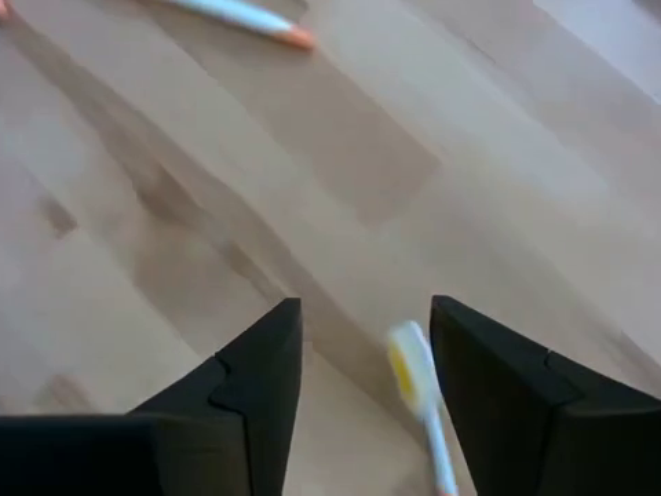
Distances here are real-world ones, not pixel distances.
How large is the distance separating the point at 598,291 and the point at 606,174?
5.3 centimetres

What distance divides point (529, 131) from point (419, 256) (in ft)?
0.256

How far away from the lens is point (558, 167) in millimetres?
201

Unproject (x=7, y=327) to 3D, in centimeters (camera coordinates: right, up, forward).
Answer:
(-14.0, -3.4, 19.3)

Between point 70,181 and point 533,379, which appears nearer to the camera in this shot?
point 533,379

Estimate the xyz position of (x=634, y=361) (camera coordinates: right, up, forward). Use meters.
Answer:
(0.128, -0.048, 0.187)

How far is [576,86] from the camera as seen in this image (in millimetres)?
207

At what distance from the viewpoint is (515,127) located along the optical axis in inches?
8.05

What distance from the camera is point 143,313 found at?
0.194m

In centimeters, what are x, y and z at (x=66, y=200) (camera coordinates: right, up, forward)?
(-11.9, 2.1, 20.1)

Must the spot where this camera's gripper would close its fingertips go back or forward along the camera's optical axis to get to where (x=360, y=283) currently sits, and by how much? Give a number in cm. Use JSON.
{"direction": "forward", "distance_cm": 8.5}

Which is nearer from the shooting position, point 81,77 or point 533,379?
point 533,379

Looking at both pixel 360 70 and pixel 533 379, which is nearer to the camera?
pixel 533 379

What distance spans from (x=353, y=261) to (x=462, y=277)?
0.048 metres

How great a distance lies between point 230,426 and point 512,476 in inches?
1.85

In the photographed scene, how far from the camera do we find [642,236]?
7.68 inches

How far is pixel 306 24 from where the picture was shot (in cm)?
21.5

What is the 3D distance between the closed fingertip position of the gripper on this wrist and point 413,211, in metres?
0.099

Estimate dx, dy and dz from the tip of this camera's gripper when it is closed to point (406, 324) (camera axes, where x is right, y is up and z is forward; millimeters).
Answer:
(21, -14, 78)

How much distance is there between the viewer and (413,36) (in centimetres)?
21.3

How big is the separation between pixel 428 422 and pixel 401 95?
14.4 centimetres

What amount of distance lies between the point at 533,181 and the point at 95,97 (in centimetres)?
20.6

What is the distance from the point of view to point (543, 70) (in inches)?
8.21

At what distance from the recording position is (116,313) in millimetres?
194

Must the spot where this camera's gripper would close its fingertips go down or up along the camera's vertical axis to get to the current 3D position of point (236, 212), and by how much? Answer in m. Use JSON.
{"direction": "up", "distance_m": 0.033}
